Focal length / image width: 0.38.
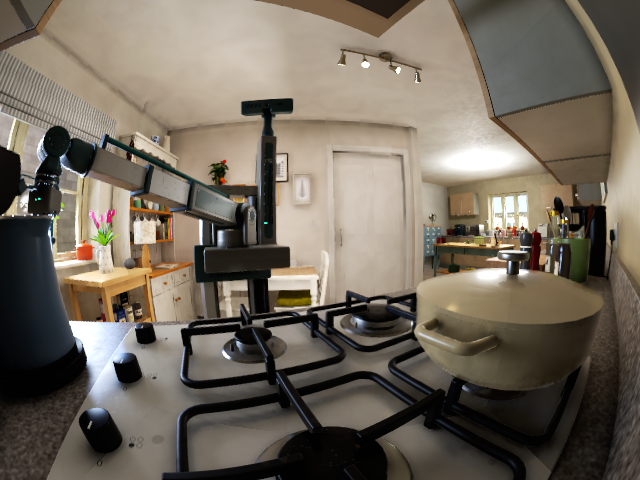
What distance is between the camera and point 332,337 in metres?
0.385

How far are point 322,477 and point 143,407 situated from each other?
19.7 cm

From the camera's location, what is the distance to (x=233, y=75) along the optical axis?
63.74 inches

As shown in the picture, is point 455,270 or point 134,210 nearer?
point 134,210

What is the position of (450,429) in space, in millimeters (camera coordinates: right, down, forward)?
(107, 156, 139)

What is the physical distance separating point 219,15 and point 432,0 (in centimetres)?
123.0

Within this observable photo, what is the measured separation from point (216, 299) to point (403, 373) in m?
1.027

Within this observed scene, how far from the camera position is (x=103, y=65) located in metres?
0.984

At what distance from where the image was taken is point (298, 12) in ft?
3.293

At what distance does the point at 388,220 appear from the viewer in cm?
281.4

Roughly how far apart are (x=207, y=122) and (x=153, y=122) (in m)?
0.654

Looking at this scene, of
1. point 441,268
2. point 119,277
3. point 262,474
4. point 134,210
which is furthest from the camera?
point 441,268

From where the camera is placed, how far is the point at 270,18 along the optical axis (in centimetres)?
103.6

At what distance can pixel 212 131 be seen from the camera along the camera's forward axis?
99.18 inches

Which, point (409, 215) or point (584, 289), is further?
point (409, 215)

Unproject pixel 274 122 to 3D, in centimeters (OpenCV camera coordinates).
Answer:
(-52.5, -135.6, 258.7)

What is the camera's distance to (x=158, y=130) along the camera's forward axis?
7.346ft

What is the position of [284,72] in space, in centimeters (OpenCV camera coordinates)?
(-28.8, -135.8, 166.2)

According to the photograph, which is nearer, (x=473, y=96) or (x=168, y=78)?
(x=168, y=78)

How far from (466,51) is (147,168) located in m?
2.028

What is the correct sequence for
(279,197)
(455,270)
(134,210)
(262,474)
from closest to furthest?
(262,474) → (134,210) → (279,197) → (455,270)

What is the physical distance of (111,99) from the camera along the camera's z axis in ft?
4.341

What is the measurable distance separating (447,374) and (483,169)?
560.4 centimetres
